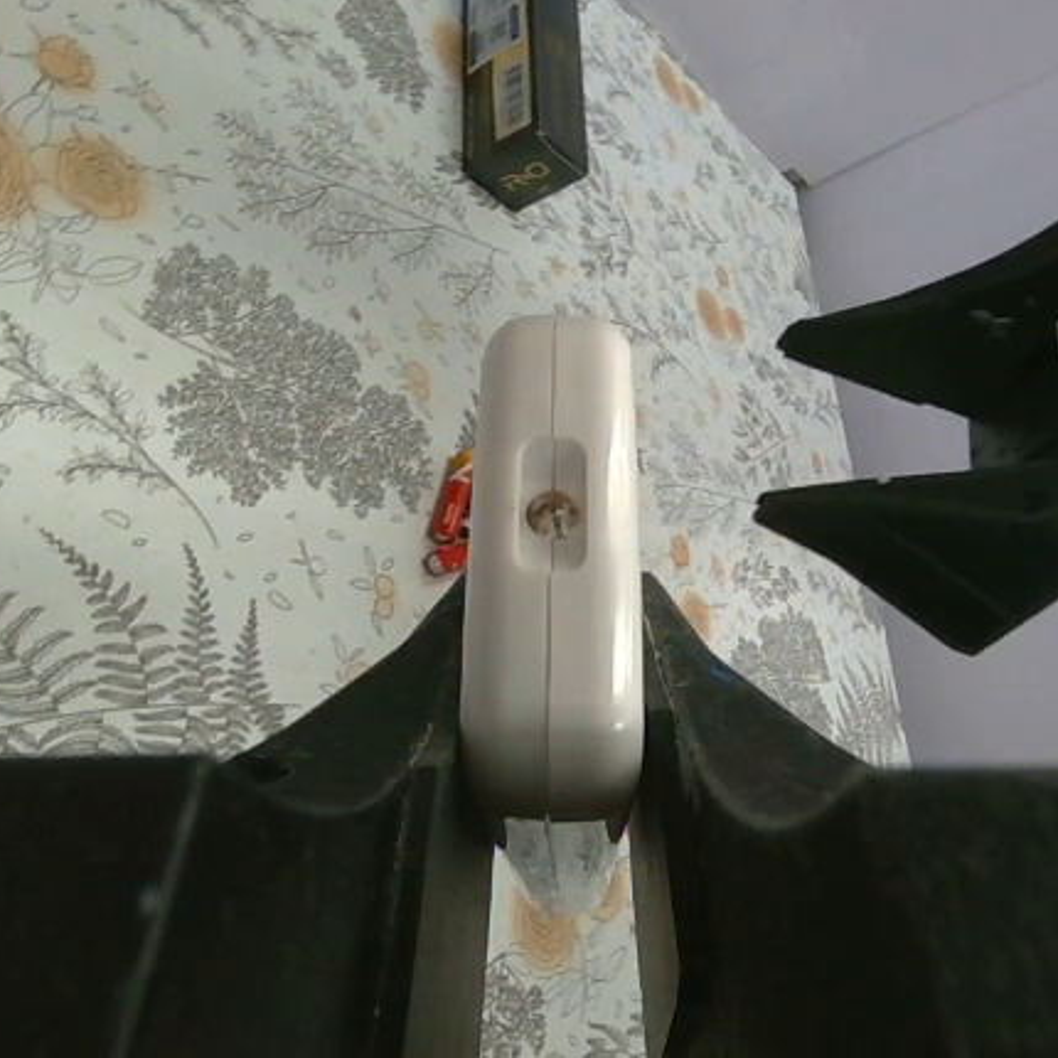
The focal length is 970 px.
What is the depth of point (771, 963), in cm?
4.2
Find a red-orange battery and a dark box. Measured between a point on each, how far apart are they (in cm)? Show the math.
Red-orange battery: at (439, 535), depth ≈ 38.0 cm
Dark box: at (527, 148), depth ≈ 45.7 cm
Offset in the image plane ≈ 18.1 cm
Depth offset = 45.7 - 38.0 = 7.7 cm
Distance = √(offset in the image plane² + depth offset²) = √(18.1² + 7.7²) = 19.7 cm
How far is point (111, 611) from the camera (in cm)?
26.7
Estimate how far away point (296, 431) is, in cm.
34.0
